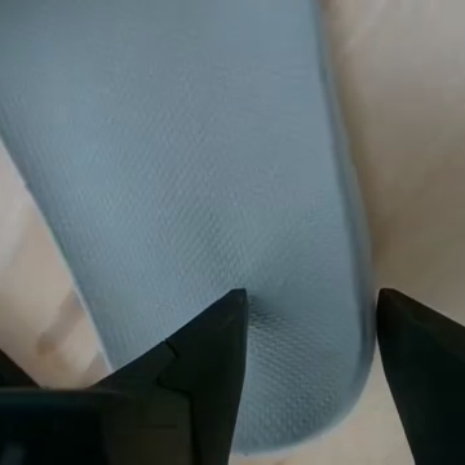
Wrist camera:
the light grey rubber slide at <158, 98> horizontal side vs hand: left
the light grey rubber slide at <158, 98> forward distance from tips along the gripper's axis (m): 0.028
